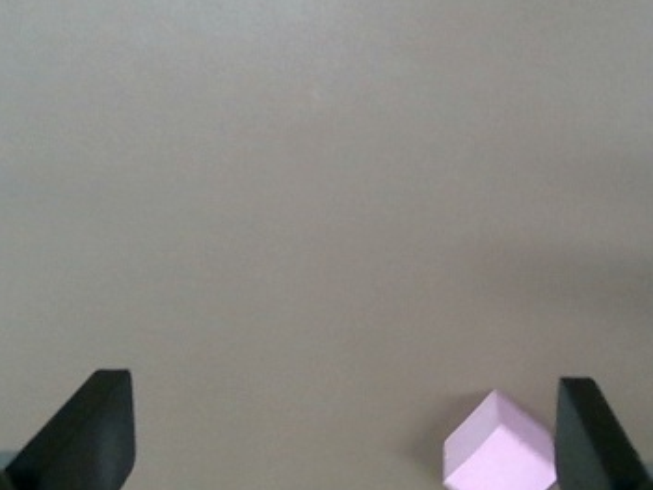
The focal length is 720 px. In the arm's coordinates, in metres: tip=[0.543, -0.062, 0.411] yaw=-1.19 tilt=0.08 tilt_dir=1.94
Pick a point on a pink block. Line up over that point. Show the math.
Pink block: pixel (499, 459)
Going straight down, the gripper lands at: (419, 174)
Offset right in the image ≈ 0.059 m
Offset up in the image ≈ -0.205 m
Image right, in the arm's axes = (cos(yaw), sin(yaw)) = (cos(-1.19), sin(-1.19)) = (0.372, -0.928)
Image up, in the arm's axes = (-sin(yaw), cos(yaw)) = (0.928, 0.372)
Move = offset right × image right + offset up × image up = 0.059 × (0.372, -0.928) + (-0.205) × (0.928, 0.372) = (-0.168, -0.131) m
Target = tip + move = (0.543, -0.062) + (-0.168, -0.131) = (0.375, -0.193) m
Length of the move = √((-0.168)² + (-0.131)²) = 0.213 m
Lined up before the move (within 0.02 m)? 0.213 ≥ 0.02, so no
